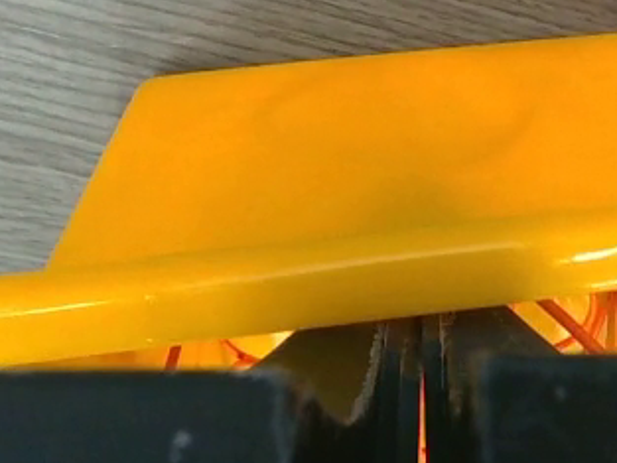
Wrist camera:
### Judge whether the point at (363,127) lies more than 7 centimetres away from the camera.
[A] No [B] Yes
[B]

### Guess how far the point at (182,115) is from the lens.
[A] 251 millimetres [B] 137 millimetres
[B]

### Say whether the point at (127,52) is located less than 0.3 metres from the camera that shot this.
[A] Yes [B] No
[A]

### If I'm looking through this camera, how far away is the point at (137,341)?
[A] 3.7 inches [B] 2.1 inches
[A]

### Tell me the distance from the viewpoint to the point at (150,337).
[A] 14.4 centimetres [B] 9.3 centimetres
[B]

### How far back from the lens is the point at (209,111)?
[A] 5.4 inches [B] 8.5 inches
[A]

